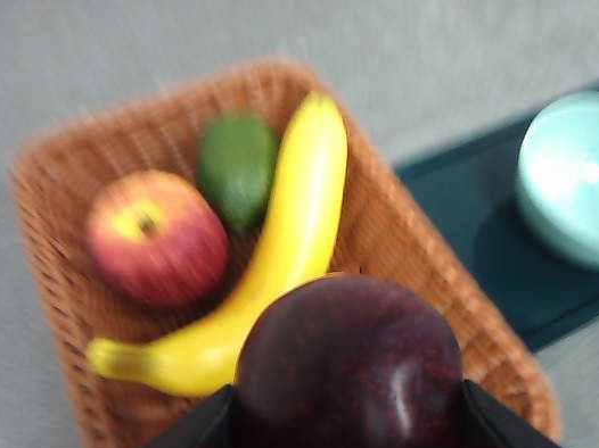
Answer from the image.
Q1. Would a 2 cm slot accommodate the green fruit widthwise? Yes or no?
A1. No

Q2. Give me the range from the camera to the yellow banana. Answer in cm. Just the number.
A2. 28.3

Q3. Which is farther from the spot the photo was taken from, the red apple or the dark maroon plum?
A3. red apple

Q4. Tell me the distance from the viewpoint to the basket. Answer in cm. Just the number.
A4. 26.9

